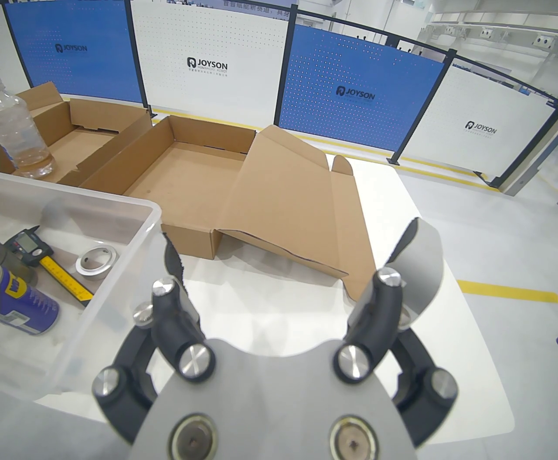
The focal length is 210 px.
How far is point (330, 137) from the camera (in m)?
2.430
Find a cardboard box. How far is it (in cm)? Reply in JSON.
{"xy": [277, 198], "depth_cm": 36.0}
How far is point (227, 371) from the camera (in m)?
0.056
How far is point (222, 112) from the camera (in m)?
2.339
